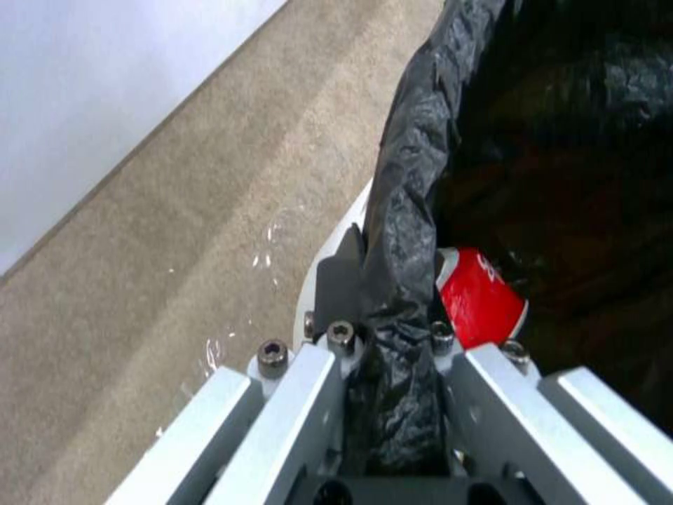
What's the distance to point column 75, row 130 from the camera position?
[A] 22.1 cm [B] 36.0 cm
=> B
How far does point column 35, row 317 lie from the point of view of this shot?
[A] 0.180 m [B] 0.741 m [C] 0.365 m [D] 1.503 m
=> C
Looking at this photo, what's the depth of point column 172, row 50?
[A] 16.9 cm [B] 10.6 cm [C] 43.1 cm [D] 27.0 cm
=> C
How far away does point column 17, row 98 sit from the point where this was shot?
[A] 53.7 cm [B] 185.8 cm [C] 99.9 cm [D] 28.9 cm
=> D
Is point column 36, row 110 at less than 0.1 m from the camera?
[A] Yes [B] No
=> B
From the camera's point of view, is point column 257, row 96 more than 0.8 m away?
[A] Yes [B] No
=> B
